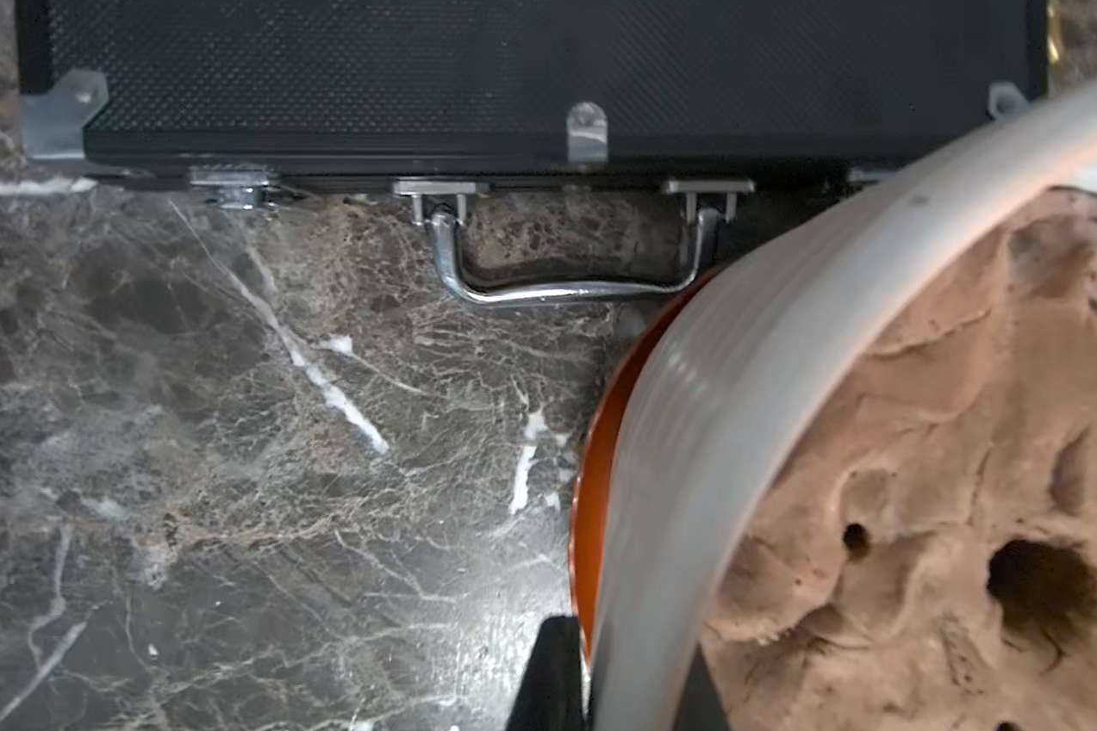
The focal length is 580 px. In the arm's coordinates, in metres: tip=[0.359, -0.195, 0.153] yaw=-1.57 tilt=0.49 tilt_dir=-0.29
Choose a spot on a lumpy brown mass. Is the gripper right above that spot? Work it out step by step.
Lumpy brown mass: pixel (975, 567)
Where the gripper would land: (619, 641)
Error right in the picture: about 0.070 m
Error up in the picture: about 0.004 m
Picture right, in the arm's axes = (cos(yaw), sin(yaw)) = (cos(-1.57), sin(-1.57)) = (0.001, -1.000)
Picture up, in the arm's axes = (-sin(yaw), cos(yaw)) = (1.000, 0.001)
Move = error right * picture right + error up * picture up = 0.070 * (0.001, -1.000) + 0.004 * (1.000, 0.001) = (0.004, -0.070) m
Goal = tip + move = (0.359, -0.195) + (0.004, -0.070) = (0.363, -0.265) m
Length of the move = sqrt(0.004^2 + (-0.070)^2) = 0.070 m
Lined up (within 0.02 m)? 0.070 >= 0.02, so no
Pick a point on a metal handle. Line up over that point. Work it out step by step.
Metal handle: pixel (573, 291)
Where the gripper would land: (619, 641)
Error right in the picture: about 0.003 m
Error up in the picture: about 0.059 m
Picture right, in the arm's axes = (cos(yaw), sin(yaw)) = (cos(-1.57), sin(-1.57)) = (0.001, -1.000)
Picture up, in the arm's axes = (-sin(yaw), cos(yaw)) = (1.000, 0.001)
Move = error right * picture right + error up * picture up = 0.003 * (0.001, -1.000) + 0.059 * (1.000, 0.001) = (0.059, -0.003) m
Goal = tip + move = (0.359, -0.195) + (0.059, -0.003) = (0.418, -0.198) m
Length of the move = sqrt(0.059^2 + (-0.003)^2) = 0.059 m
Already lined up (within 0.02 m)? 0.059 >= 0.02, so no
